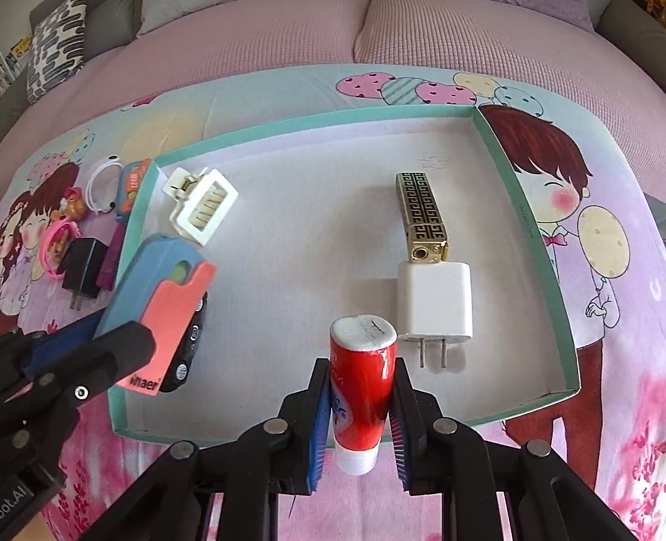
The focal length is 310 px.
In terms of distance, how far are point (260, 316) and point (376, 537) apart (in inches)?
6.20

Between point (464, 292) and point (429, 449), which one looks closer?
point (429, 449)

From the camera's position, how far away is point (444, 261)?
16.1 centimetres

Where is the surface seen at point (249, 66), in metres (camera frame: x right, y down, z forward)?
(-0.126, -0.296, 0.371)

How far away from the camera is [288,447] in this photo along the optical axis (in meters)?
0.074

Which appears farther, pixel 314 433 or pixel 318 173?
pixel 318 173

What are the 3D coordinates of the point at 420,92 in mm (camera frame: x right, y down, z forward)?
(86, -182, 270)

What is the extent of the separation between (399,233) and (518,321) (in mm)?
99

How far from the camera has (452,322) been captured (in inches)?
5.99

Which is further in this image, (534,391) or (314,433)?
(534,391)

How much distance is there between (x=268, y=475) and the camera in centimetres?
6.0

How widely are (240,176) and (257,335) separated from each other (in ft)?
0.445

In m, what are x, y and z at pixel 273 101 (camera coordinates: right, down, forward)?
(-0.065, -0.178, 0.291)

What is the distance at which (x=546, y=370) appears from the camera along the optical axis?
151mm

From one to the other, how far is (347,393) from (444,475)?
0.043m

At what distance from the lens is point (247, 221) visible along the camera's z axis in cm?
22.6

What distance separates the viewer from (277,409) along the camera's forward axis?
0.170m

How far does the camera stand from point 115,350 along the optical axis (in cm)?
9.3

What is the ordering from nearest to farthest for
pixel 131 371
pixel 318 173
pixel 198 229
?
1. pixel 131 371
2. pixel 198 229
3. pixel 318 173

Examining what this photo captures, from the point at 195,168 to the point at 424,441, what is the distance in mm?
277

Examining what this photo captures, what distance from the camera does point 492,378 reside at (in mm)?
159

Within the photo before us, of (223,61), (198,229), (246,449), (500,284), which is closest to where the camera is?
(246,449)

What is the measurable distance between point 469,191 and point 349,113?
113mm
